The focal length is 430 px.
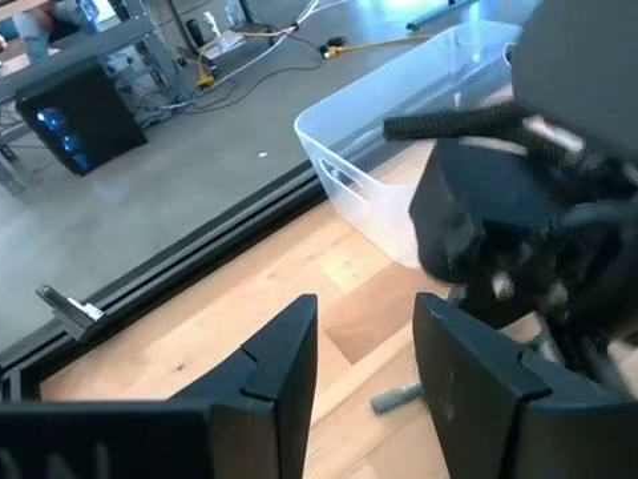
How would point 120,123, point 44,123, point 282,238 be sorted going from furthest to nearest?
point 120,123
point 44,123
point 282,238

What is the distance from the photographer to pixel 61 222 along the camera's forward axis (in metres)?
2.279

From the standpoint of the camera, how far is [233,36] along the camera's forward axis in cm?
320.7

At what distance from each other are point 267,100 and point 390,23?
3.574 ft

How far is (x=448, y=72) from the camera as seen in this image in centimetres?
38.8

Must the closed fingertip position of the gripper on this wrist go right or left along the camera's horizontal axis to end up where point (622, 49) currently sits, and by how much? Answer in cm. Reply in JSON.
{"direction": "right", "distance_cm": 6.5}

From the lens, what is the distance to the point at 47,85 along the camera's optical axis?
2.319 metres

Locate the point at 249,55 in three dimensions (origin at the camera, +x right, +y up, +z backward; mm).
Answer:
(-512, 1353, -3171)

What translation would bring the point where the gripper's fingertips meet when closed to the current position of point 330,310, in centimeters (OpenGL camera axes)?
(-0.4, -2.9, -19.1)

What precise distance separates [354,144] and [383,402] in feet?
0.735

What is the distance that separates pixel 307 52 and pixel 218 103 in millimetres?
720

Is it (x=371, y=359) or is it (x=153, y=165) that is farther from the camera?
(x=153, y=165)

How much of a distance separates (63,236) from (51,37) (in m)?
1.249

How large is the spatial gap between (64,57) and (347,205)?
8.967 feet

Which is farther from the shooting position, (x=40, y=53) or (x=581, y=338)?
(x=40, y=53)

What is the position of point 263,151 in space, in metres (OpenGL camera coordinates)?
(-0.285, 0.457, -2.236)

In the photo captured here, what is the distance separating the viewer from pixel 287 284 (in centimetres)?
32.8

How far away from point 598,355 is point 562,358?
1.3 centimetres

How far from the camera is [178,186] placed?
87.04 inches

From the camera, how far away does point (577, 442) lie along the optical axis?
1.73 inches

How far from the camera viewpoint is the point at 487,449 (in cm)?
6.4

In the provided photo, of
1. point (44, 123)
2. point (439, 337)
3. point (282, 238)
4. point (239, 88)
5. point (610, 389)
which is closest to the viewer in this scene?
point (439, 337)

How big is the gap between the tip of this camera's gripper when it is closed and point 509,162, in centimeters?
9.7

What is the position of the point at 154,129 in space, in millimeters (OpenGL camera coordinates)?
(-1056, 706, -2779)

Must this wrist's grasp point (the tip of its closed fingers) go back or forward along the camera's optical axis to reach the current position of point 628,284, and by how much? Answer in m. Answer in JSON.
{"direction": "forward", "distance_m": 0.044}

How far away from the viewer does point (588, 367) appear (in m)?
0.165

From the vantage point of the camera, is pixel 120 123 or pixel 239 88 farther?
pixel 239 88
